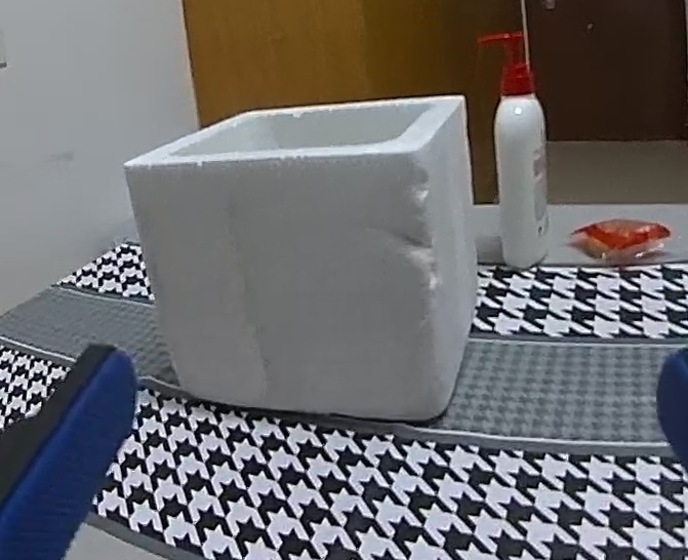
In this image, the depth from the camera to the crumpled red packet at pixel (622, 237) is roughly 0.486m.
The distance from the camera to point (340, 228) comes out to 0.309m.
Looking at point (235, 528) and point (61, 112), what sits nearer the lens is point (235, 528).
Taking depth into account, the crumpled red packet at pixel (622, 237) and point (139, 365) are 0.396m apart.
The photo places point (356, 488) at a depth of 0.311m.
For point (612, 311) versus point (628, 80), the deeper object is point (628, 80).
